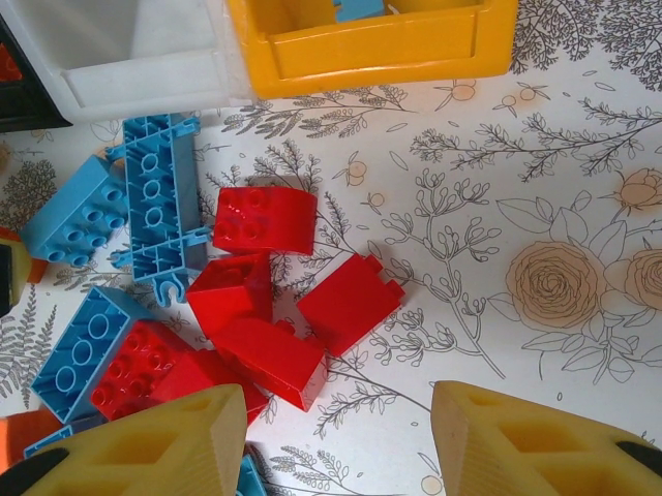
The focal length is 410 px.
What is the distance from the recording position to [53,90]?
219 mm

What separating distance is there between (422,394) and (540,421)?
4.61 inches

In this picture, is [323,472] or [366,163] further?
[366,163]

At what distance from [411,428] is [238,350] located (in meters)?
0.085

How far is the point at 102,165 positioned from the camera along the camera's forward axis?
0.716ft

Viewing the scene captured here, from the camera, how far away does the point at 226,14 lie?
0.600 ft

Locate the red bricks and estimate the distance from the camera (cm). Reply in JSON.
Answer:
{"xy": [260, 301], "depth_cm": 19.5}

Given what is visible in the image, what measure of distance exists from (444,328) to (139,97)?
0.197 meters

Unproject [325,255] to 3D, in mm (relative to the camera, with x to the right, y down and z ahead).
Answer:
(-4, 4, 207)

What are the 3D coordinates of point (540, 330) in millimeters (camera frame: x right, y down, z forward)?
(90, 36, 175)

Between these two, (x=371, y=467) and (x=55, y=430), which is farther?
(x=55, y=430)

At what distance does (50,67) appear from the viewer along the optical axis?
213mm

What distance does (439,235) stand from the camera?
19.4 centimetres

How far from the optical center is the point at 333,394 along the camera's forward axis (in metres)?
0.193

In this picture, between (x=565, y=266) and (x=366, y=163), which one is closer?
(x=565, y=266)

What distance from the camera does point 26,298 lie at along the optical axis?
25.4cm

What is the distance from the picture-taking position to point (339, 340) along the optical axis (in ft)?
0.595

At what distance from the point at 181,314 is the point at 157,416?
15.7 cm
